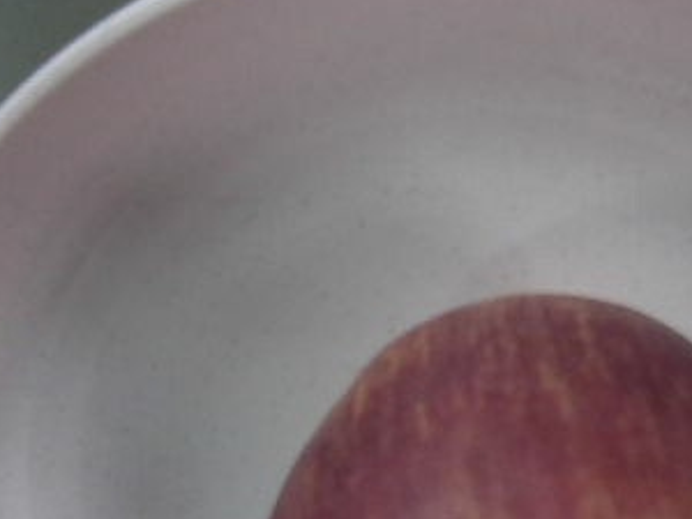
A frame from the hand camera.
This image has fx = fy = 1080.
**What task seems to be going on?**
Possibly picking up or placing an apple

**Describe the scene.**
A red apple with yellowish streaks sits in a pale, round dish, seen up close. The dish's light rim curves across the upper left, with a dark grey-green surface beyond it. The image is somewhat blurry.

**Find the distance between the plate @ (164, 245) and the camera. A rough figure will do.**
Close to 17 cm.

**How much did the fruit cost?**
I can't tell the fruit's price from the photo.

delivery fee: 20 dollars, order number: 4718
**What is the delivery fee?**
20 dollars

